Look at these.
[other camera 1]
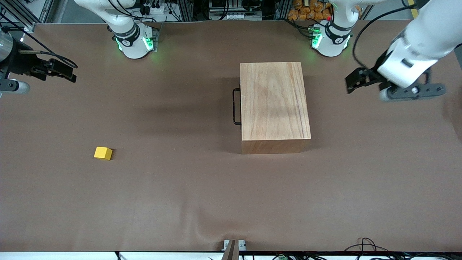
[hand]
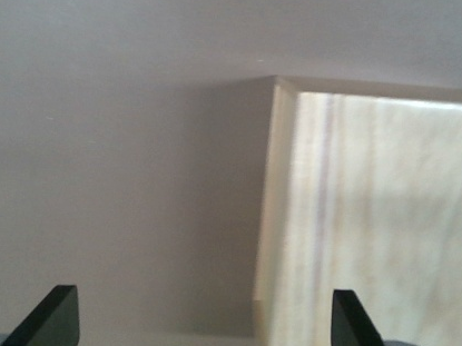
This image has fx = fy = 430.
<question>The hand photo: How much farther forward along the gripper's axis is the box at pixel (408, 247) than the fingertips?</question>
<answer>About 9.7 inches.</answer>
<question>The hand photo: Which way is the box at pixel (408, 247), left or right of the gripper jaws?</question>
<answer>Right, no doubt.</answer>
